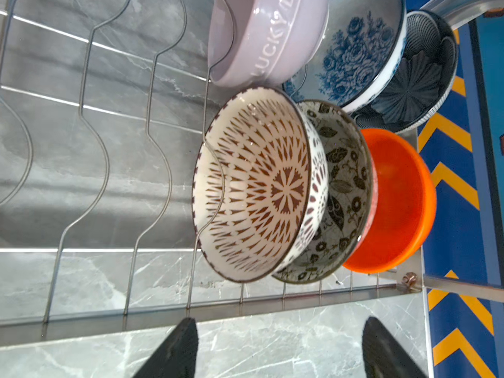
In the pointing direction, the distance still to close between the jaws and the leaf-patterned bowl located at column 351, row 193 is eleven centimetres.
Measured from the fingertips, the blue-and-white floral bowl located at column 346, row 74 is twenty-four centimetres away.
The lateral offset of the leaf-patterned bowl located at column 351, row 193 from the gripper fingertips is five centimetres right.
